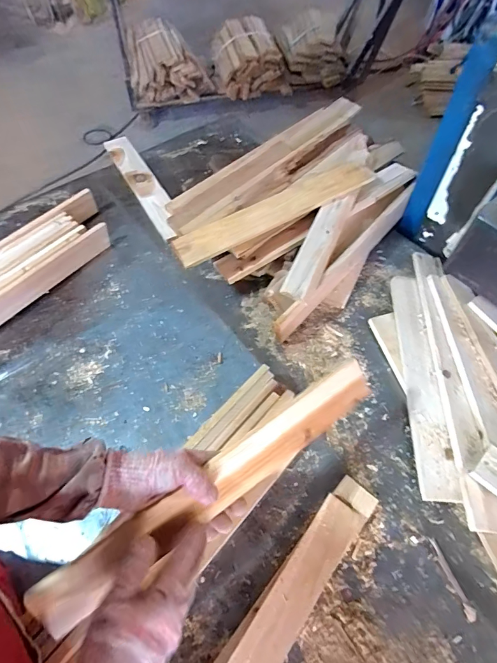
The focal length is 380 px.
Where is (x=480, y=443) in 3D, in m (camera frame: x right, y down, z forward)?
(0.370, 0.178, 0.611)

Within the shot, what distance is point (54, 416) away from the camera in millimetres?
693

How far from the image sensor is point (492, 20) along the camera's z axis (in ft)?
1.896

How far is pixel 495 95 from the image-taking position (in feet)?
2.000

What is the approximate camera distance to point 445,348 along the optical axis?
698 millimetres

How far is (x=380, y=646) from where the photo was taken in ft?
1.672

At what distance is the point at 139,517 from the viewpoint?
436 mm

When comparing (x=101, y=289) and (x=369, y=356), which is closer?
(x=369, y=356)

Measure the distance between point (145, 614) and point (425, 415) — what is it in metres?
0.501

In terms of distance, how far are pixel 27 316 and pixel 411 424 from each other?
786mm

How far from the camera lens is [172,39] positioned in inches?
70.64

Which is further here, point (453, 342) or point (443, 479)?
point (453, 342)

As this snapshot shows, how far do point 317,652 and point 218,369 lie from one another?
445 millimetres

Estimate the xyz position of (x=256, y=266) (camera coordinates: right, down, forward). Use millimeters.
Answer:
(16, -132, 784)

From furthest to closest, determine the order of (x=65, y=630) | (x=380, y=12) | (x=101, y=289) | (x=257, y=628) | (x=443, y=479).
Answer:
(x=380, y=12) > (x=101, y=289) > (x=443, y=479) > (x=257, y=628) > (x=65, y=630)

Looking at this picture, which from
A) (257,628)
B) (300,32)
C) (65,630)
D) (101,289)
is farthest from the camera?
(300,32)

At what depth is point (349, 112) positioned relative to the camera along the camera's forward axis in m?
0.959

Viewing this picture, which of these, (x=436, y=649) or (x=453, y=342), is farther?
(x=453, y=342)

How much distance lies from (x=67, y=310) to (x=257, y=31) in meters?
2.001

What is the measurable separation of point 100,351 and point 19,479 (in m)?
0.404

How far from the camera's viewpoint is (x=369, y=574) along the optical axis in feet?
1.810

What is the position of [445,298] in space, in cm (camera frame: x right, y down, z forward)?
(38.3, -6.4, 74.7)

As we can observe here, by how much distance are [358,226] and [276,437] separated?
51.5cm
